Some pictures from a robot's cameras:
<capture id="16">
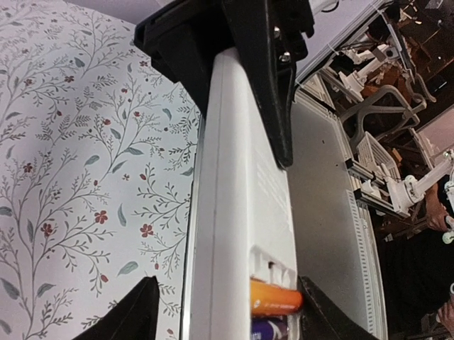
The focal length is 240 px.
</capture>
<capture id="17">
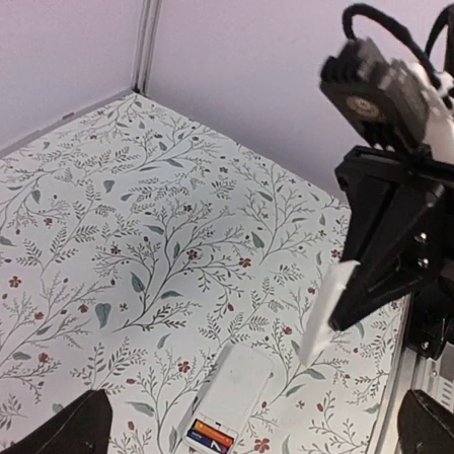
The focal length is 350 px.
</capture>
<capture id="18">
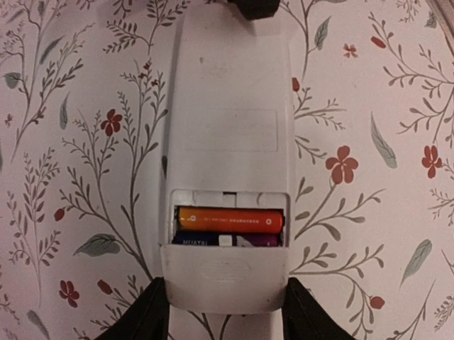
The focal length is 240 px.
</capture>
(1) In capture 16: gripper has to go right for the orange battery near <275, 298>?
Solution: yes
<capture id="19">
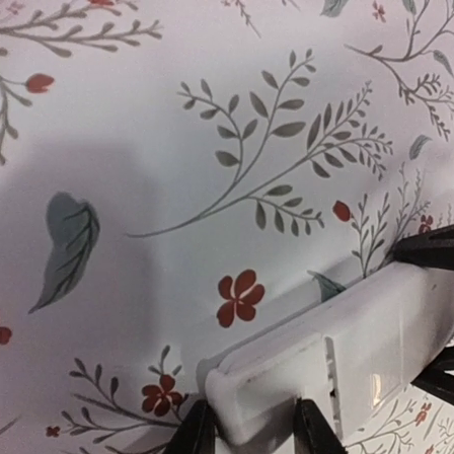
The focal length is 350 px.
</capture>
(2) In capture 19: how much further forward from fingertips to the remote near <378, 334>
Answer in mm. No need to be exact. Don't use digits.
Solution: twenty-two millimetres
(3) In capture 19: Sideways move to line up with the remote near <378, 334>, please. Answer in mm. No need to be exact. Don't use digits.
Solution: right: forty-two millimetres
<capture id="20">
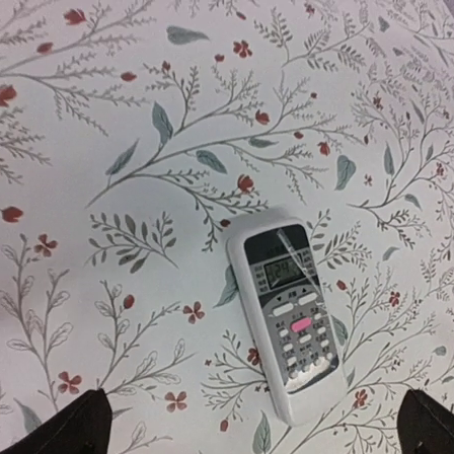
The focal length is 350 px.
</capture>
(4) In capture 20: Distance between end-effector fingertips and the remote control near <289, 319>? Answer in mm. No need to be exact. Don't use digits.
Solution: one hundred fifteen millimetres
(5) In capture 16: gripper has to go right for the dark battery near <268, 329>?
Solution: yes
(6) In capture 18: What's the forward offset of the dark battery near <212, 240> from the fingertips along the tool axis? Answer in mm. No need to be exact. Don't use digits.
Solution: ten millimetres
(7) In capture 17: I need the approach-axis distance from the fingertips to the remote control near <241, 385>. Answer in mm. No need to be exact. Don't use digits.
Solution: one hundred eighty-eight millimetres
